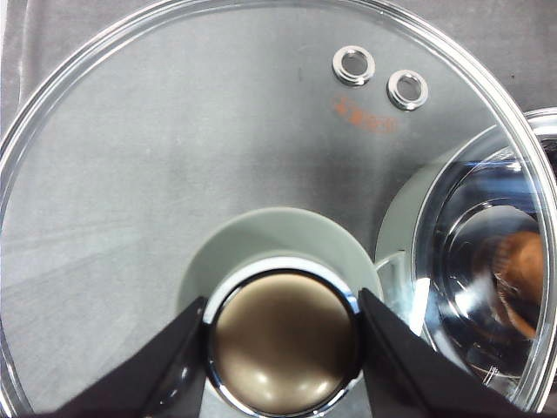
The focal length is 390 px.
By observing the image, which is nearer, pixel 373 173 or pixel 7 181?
pixel 7 181

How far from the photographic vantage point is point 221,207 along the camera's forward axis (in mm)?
437

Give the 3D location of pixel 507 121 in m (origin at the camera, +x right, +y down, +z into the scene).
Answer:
(0.094, -0.038, 0.172)

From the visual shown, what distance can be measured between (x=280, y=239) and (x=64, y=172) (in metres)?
0.42

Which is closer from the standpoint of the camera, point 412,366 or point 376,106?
point 412,366

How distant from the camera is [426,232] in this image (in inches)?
11.34

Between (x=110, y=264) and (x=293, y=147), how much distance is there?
239 mm

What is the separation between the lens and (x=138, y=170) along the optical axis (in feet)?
1.47

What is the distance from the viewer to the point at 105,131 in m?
0.46

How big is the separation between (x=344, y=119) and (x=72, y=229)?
1.072 ft

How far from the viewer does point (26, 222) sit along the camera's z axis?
44.5cm

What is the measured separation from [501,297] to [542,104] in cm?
23.0

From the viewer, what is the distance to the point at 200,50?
46.9 centimetres

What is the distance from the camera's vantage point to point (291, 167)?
440 millimetres

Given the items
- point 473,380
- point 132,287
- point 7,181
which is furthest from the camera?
point 132,287

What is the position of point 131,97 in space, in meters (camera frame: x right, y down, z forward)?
(-0.184, -0.130, 0.464)

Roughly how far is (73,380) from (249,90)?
366 millimetres

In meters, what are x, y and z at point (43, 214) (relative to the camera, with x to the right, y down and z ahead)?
(-0.276, 0.007, 0.446)

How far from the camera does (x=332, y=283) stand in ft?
0.34

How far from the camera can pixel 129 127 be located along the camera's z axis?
1.502 ft

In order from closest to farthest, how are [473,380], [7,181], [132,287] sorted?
[473,380], [7,181], [132,287]

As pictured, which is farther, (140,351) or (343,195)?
(343,195)

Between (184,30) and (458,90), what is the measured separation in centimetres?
32.5
